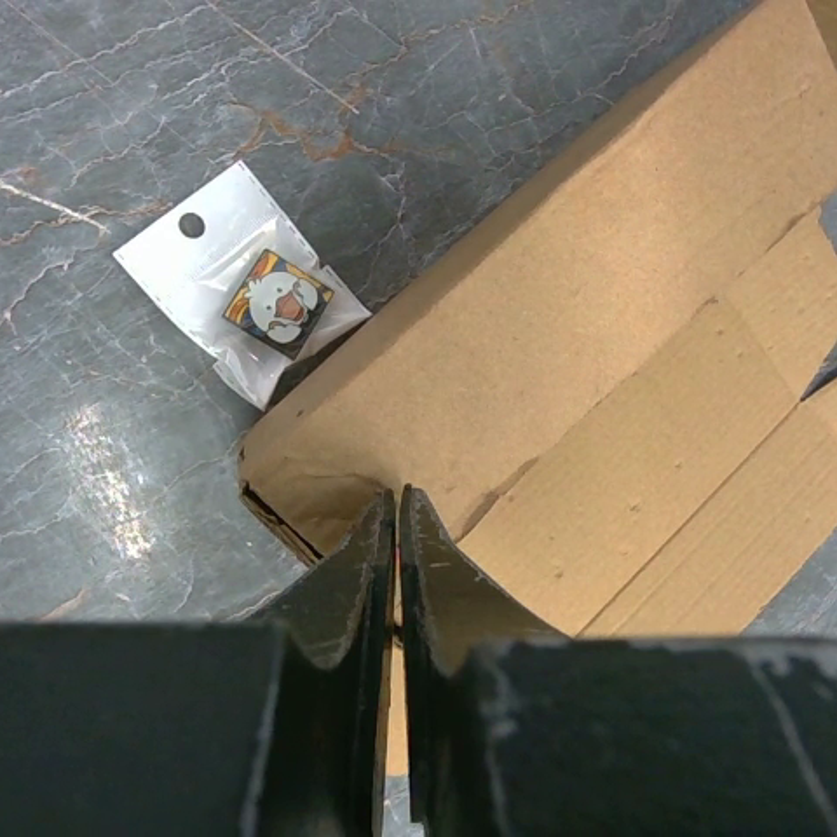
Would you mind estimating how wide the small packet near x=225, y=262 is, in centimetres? About 6.1 centimetres.
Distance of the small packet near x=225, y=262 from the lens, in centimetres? About 21.8 centimetres.
